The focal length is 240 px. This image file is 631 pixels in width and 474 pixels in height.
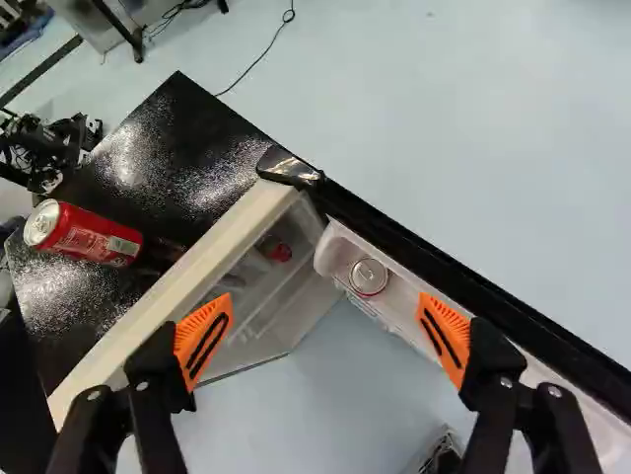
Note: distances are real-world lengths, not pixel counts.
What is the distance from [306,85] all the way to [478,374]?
1804mm

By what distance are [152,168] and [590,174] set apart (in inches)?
62.22

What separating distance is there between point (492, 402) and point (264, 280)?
59.9 cm

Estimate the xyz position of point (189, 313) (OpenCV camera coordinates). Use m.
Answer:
(-0.178, 0.089, 0.311)

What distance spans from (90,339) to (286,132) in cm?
139.1

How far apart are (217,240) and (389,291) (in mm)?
269

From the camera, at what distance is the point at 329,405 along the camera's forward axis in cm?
91.5

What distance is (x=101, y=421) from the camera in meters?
0.092

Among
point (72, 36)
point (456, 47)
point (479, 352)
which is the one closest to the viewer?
point (479, 352)

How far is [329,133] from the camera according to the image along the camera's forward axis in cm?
135.4

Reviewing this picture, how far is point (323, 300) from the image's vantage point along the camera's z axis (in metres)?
1.004

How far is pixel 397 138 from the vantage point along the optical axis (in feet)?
4.092

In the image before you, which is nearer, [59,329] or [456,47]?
[59,329]

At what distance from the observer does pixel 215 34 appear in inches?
76.77

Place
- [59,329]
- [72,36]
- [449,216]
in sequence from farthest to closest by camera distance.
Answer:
[72,36], [449,216], [59,329]

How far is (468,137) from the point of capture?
1159 mm

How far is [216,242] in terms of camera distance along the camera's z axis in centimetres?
30.7

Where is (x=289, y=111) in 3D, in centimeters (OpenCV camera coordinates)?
(-21.7, -85.5, 148.0)

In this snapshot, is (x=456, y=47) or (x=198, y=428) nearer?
(x=198, y=428)

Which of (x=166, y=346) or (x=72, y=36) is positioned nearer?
(x=166, y=346)

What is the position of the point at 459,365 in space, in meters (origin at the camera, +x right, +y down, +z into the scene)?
(0.072, 0.063, 0.124)

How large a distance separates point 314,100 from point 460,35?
96.4 centimetres

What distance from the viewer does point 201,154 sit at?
1.199 feet
